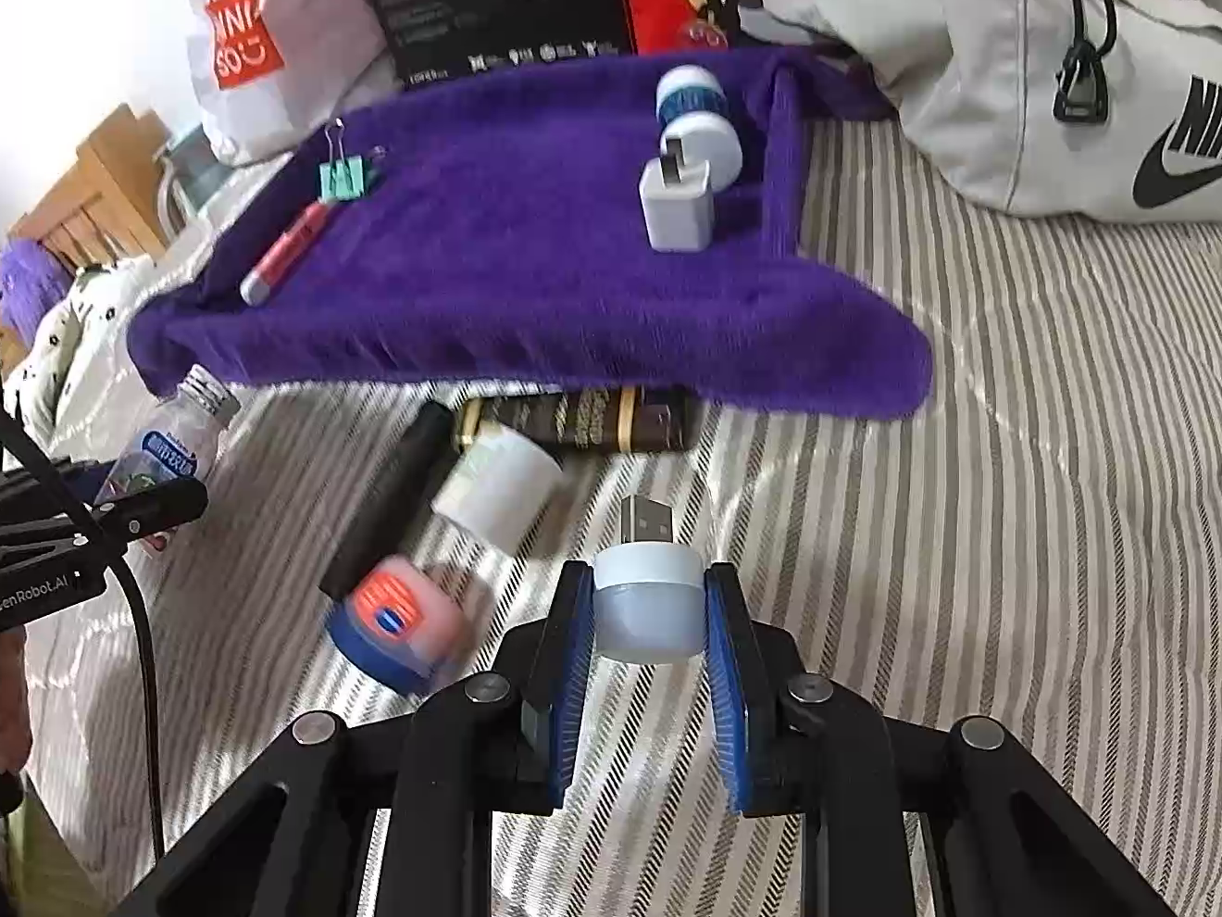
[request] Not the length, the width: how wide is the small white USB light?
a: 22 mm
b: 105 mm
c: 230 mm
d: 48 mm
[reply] a
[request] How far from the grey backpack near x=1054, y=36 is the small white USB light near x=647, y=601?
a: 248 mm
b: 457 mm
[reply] a
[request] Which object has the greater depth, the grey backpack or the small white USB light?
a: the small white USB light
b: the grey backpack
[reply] b
